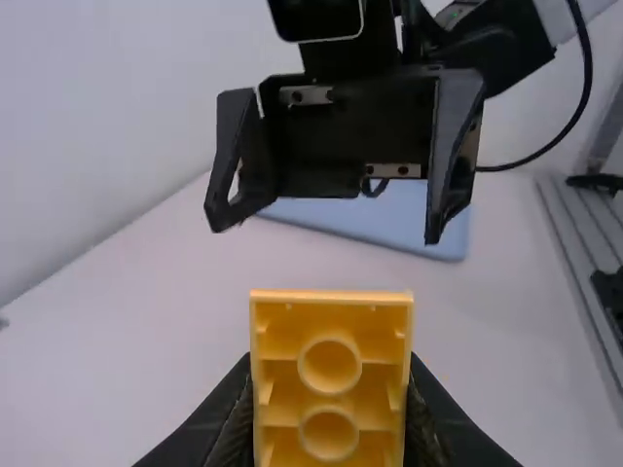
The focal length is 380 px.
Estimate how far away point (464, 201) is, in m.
0.185
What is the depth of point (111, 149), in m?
0.570
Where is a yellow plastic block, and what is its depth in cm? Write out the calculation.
Location: (332, 350)
Opposite edges: (253, 378), (408, 378)
Apparent size = 408 − 253 = 155 px
Real size ≈ 3.2 cm
Depth = focal length × real size ÷ apparent size = 380 × 3.2 ÷ 155 = 7.8 cm
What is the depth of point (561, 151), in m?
0.849
